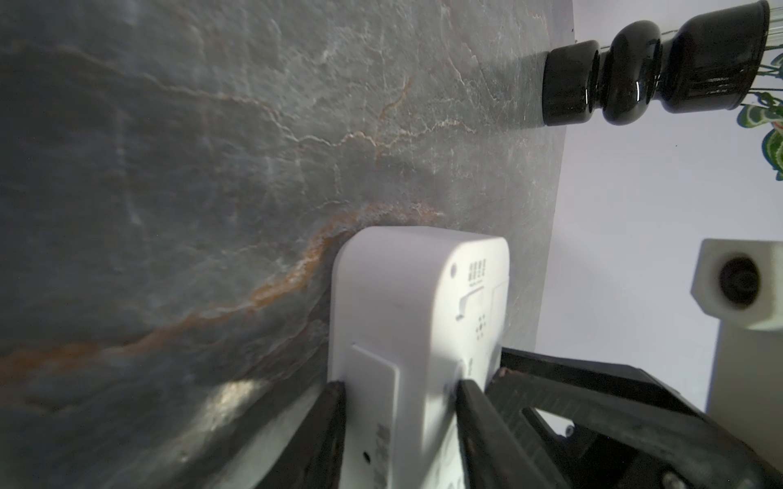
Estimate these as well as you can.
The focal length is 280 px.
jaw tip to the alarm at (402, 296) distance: 1.5 in.
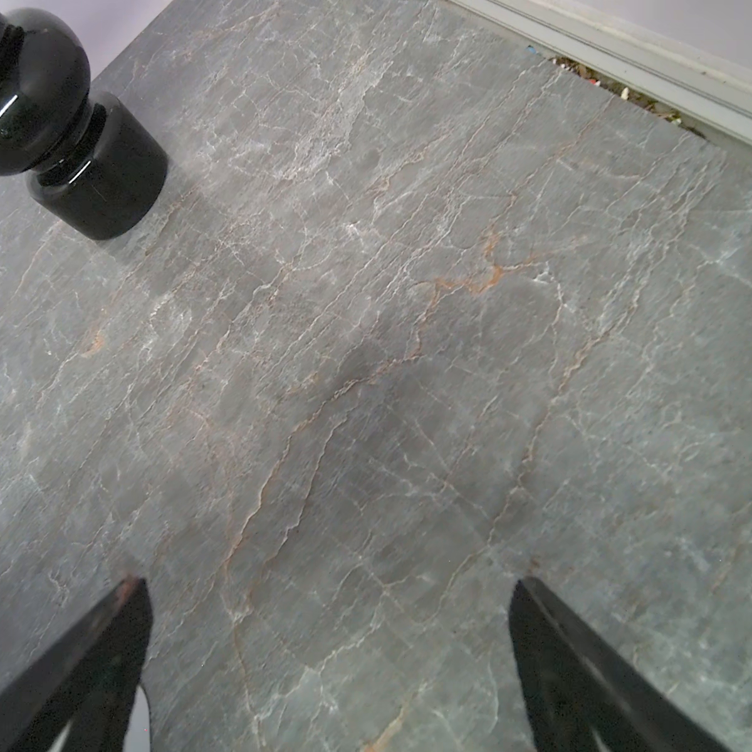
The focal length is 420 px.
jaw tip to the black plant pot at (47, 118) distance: 11.3 in.
